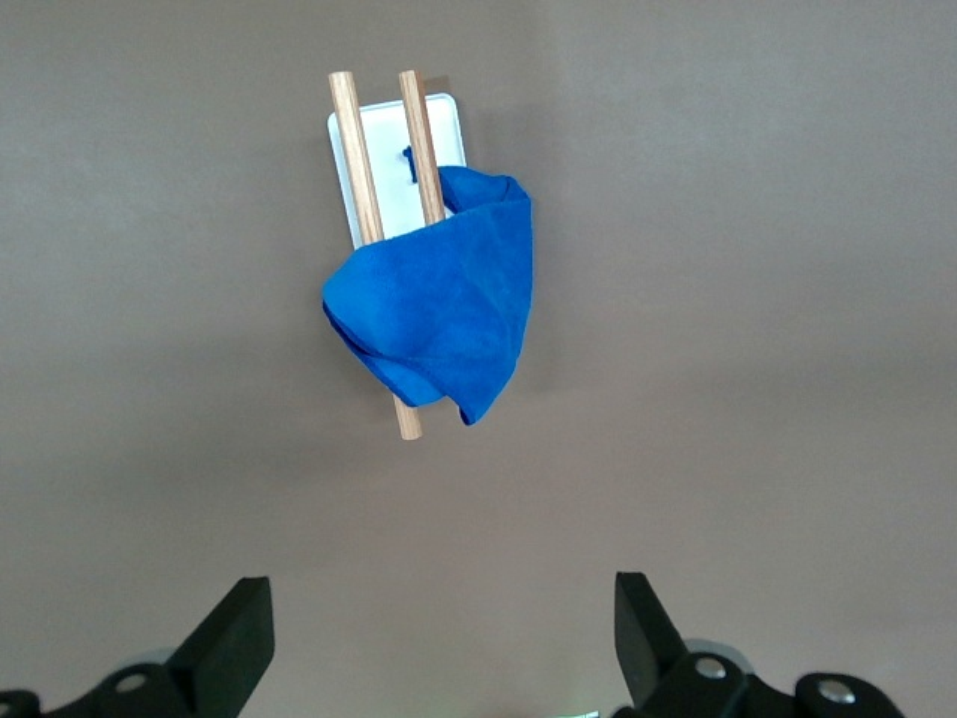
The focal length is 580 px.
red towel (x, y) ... Not in view
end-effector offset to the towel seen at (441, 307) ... 1.8 cm left, 8.1 cm up and 23.8 cm forward
